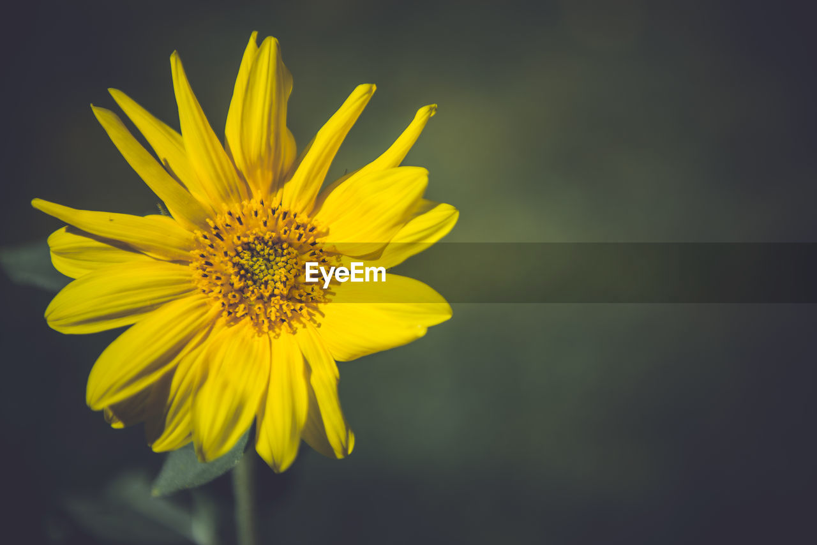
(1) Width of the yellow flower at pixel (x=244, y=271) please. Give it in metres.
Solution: ~0.073 m
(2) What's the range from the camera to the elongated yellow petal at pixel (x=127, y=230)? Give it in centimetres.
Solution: ~11.9 cm
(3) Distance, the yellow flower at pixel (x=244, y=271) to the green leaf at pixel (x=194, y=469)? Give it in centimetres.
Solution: ~3.7 cm
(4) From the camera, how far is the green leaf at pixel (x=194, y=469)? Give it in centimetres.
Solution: ~12.6 cm
